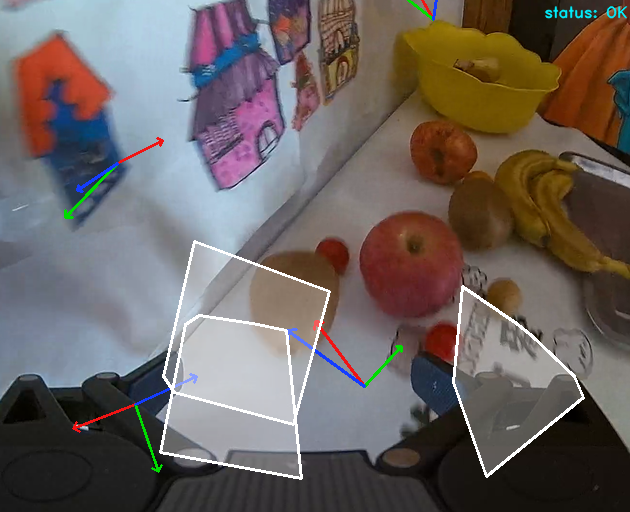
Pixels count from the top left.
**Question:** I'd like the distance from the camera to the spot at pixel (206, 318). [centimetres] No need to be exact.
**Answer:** 23 cm

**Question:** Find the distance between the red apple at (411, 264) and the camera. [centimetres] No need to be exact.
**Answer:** 21 cm

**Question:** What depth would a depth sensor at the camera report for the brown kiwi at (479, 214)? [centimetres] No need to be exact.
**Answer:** 25 cm

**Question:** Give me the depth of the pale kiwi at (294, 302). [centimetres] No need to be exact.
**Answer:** 20 cm

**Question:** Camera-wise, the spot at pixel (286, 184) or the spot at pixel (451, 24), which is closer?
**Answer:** the spot at pixel (286, 184)

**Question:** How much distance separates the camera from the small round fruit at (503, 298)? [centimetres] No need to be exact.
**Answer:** 22 cm

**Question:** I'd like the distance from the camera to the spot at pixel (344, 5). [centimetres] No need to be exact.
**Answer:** 24 cm

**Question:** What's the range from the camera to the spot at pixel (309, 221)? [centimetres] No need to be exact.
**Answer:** 30 cm

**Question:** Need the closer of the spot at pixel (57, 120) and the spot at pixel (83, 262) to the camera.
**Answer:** the spot at pixel (57, 120)

